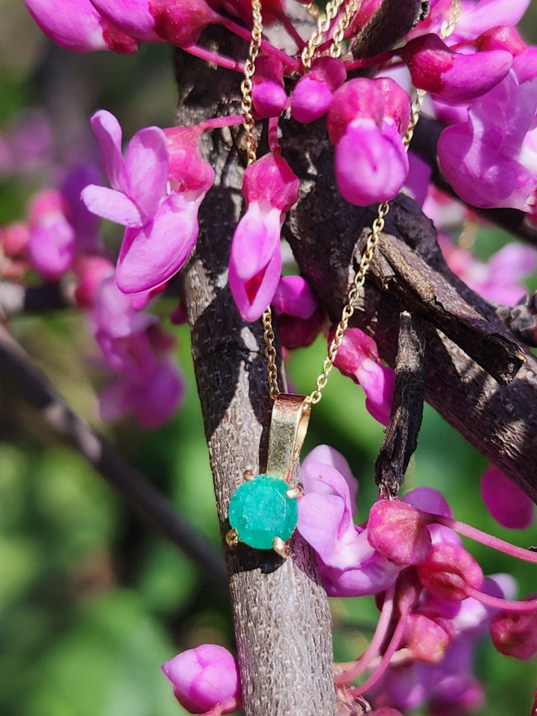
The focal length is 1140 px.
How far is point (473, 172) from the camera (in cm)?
9.2
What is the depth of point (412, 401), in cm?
9.1
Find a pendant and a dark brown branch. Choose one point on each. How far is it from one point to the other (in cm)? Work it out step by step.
Pendant: pixel (275, 485), depth: about 9.1 cm
Dark brown branch: pixel (403, 406), depth: about 9.1 cm
Offset across the image: about 1.2 cm
Depth offset = 9.1 - 9.1 = 0.0 cm
Total distance = sqrt(offset across the image^2 + depth offset^2) = sqrt(1.2^2 + 0.0^2) = 1.2 cm
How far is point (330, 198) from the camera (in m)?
0.10
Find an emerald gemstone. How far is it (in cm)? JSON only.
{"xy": [263, 512], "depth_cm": 8.7}
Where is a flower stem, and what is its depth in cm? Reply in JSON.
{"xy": [373, 642], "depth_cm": 9.2}
